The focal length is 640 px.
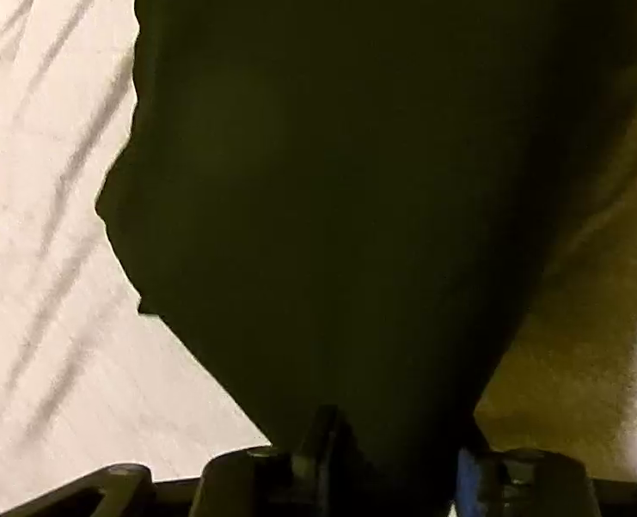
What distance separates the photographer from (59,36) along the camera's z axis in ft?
1.652

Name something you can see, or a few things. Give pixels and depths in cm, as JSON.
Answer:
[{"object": "black garment", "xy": [407, 67], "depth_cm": 19.0}]

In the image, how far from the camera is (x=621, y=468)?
0.554ft

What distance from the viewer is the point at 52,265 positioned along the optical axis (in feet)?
1.499

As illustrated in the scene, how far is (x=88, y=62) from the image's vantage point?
0.449 meters

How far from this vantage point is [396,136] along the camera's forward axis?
0.188m

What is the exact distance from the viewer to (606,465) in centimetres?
17.2

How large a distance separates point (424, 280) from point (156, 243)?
6.33 inches

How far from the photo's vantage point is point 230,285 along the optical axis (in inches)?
9.76

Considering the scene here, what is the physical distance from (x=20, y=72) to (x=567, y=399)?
582 mm

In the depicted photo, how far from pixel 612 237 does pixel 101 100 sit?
35.8 centimetres

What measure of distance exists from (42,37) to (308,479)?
0.560 meters

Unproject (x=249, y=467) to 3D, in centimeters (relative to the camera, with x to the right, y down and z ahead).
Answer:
(-1.2, 3.4, 10.0)

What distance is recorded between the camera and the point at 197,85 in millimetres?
286

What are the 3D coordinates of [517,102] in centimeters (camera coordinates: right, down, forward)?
(5.3, -4.3, 16.3)
